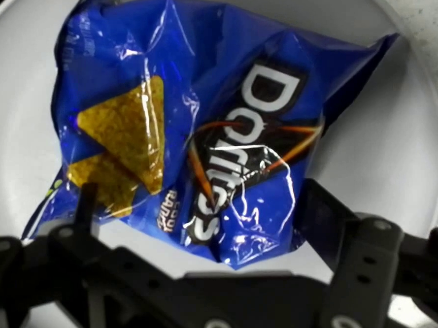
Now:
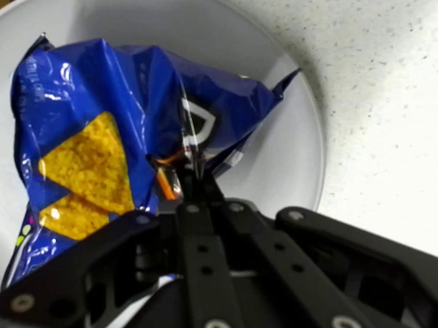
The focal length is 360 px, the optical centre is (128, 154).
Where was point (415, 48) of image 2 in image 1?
out of view
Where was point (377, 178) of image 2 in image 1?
out of view
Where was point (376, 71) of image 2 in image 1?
out of view
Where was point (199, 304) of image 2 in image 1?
on the gripper
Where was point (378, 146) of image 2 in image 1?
out of view
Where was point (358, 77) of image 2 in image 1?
out of view
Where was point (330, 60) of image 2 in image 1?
out of view
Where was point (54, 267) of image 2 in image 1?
on the gripper
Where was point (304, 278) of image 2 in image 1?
on the gripper
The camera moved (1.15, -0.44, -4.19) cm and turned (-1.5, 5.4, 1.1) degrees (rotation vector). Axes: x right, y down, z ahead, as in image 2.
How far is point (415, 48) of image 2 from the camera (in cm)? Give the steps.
Match in image 1: out of view, so can't triangulate
Depth by eye: about 22.5 cm
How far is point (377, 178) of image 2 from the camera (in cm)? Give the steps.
Match in image 1: out of view, so can't triangulate
Depth by eye: about 25.7 cm
